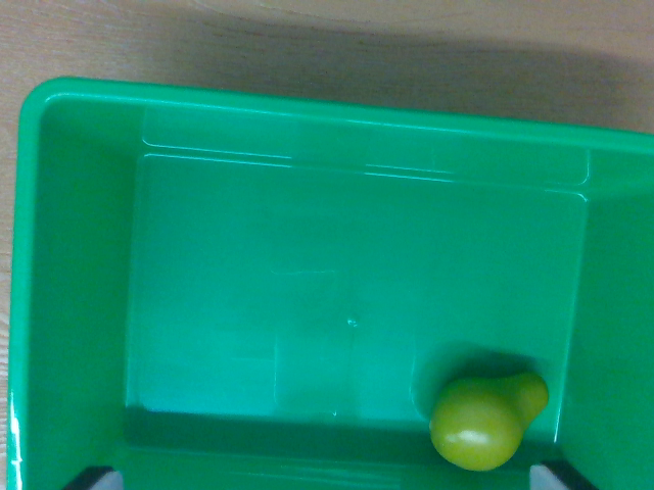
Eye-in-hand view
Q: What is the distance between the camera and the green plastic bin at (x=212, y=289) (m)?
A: 0.470 metres
